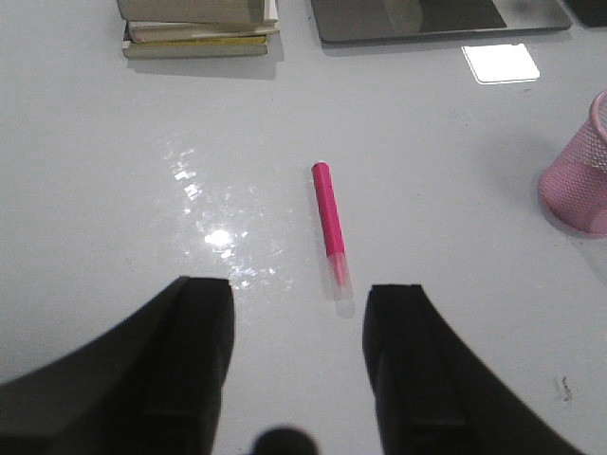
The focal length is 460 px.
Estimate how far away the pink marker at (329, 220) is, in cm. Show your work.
Real size ≈ 12.5 cm
Opposite edges: (320, 162), (343, 299)
Size in pixels = √((343 - 320)² + (299 - 162)²) = 139 px
Depth = focal length · real size / size in pixels = 460 · 12.5 / 139 = 41.4 cm
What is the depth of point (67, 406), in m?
0.066
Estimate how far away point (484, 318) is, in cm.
36.3
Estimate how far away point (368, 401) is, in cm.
32.6
